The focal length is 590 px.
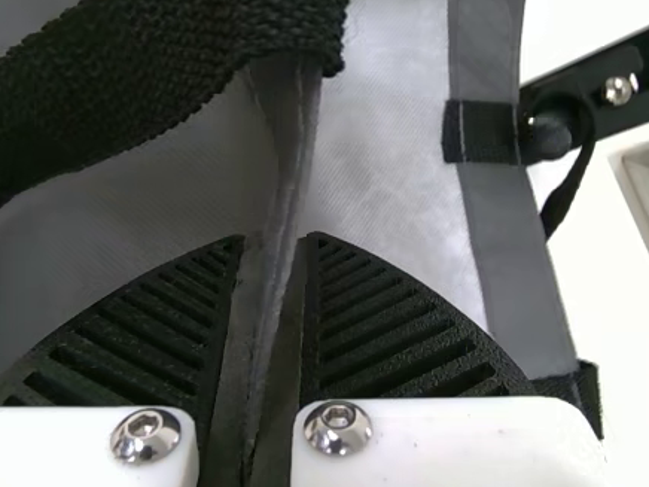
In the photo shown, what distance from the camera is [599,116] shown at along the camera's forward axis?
27.3 cm

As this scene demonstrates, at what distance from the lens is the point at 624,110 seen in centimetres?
26.9

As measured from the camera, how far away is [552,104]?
0.281 metres

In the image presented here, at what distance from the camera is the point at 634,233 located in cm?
44.2

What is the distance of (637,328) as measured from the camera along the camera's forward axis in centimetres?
46.3

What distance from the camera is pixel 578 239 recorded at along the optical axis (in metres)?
0.454

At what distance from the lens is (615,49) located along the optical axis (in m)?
0.266

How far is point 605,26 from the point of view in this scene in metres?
0.439

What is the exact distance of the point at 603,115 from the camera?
27.3 centimetres
